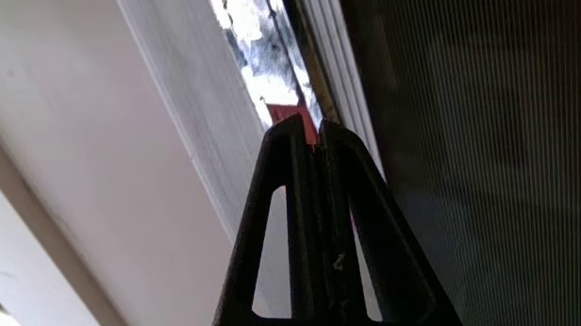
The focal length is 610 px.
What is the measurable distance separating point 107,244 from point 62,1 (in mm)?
413

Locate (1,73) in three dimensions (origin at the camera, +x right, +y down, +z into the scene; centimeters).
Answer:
(-32.3, -10.0, 65.7)

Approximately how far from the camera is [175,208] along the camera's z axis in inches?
26.06

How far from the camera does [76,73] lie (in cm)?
57.6

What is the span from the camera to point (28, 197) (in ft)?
2.76

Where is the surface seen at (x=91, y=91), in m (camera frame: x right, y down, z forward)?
(-0.197, -0.070, 0.586)

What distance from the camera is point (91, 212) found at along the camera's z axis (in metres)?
0.79

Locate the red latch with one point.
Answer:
[311, 137]

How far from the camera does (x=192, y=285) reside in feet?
2.55

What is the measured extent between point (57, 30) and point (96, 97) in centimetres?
7.6

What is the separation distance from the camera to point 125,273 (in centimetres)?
86.8

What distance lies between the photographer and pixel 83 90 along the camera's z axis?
592 mm

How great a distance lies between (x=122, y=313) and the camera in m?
1.00
